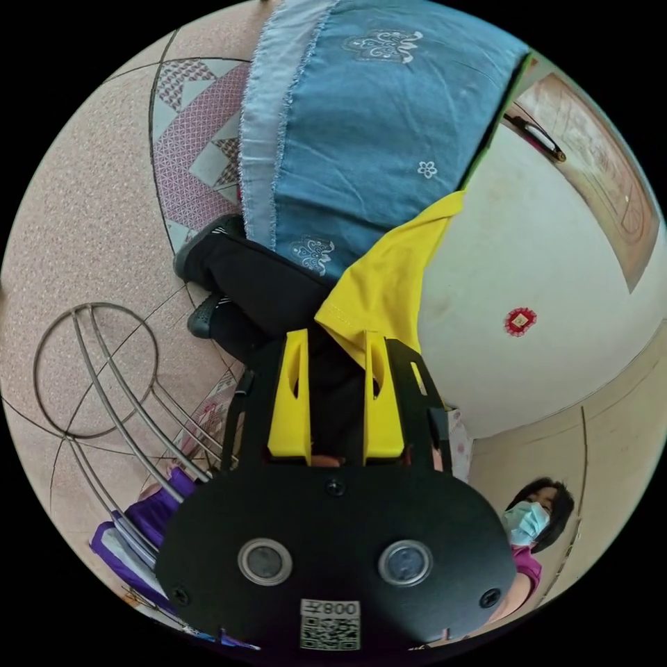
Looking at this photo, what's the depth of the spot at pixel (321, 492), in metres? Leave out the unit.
0.05

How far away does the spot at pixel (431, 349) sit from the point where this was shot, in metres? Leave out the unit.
2.03

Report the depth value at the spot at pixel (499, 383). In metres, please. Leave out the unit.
1.79

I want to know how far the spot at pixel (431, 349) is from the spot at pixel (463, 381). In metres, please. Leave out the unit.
0.65

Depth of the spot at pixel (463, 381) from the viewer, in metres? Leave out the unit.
2.09

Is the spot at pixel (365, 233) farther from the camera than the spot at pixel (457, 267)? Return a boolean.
False

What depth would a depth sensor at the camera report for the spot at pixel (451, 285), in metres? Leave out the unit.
1.43

